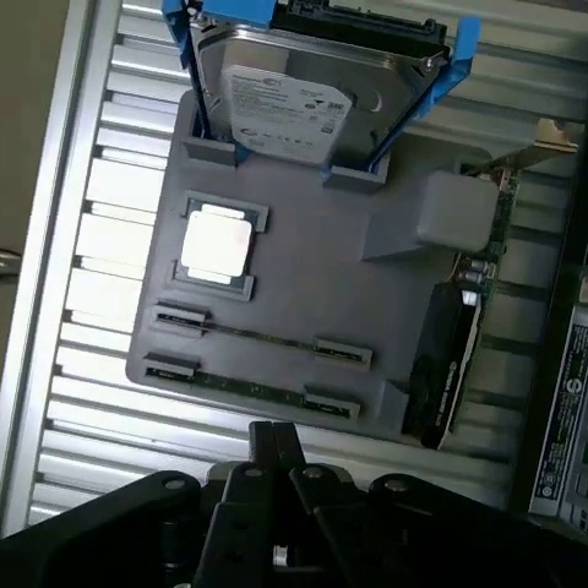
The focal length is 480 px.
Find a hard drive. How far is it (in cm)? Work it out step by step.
Pixel: (314, 88)
Edges: (195, 59), (418, 101)
Size in pixels = √((418 - 195)² + (101 - 59)²) = 227 px
Physical size ≈ 9.9 cm
Distance from the camera = focal length × physical size / size in pixels = 480 × 9.9 / 227 = 20.9 cm
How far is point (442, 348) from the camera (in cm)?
26.6
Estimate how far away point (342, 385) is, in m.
0.330
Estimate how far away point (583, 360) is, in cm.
31.7
